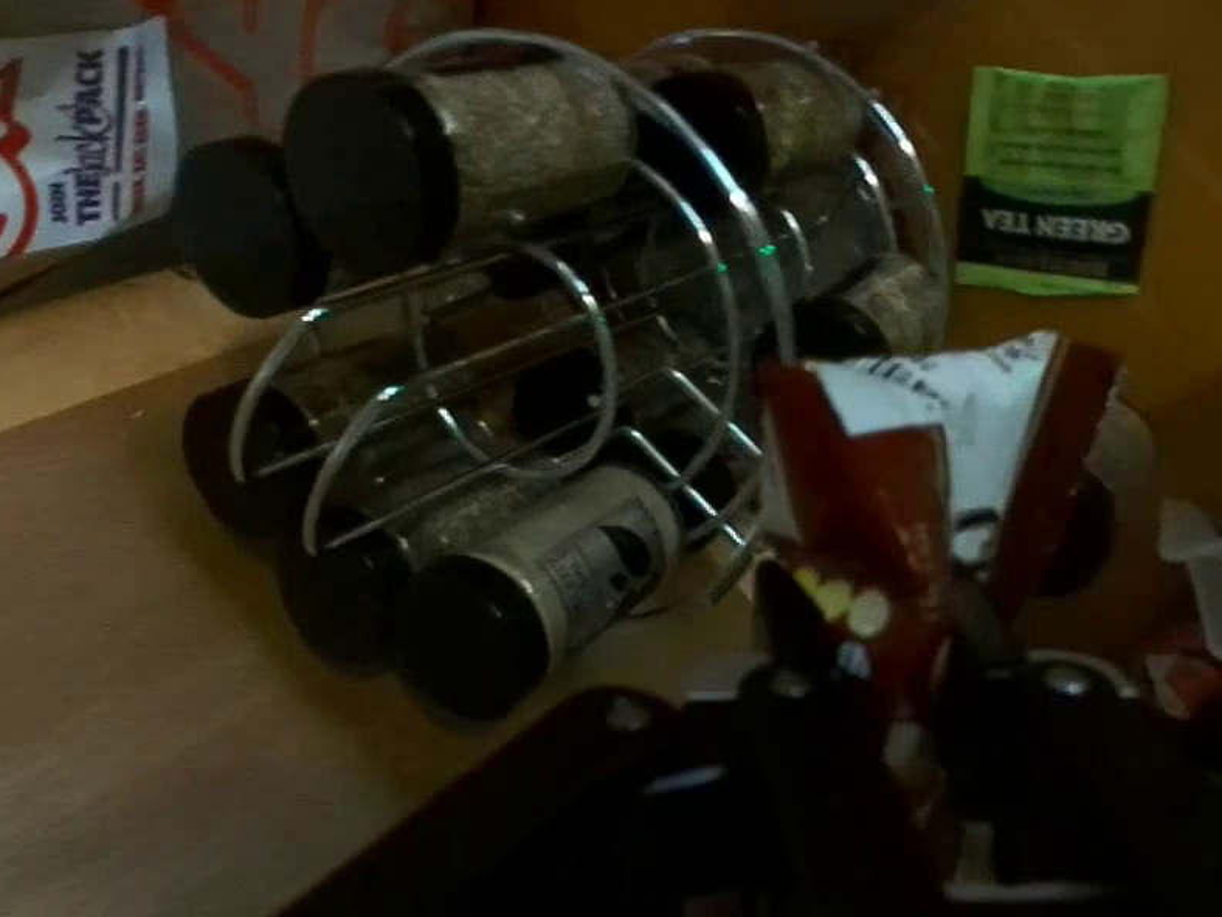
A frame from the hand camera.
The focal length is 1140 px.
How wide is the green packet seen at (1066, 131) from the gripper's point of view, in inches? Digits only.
2.5
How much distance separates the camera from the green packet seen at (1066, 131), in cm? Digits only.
39.4
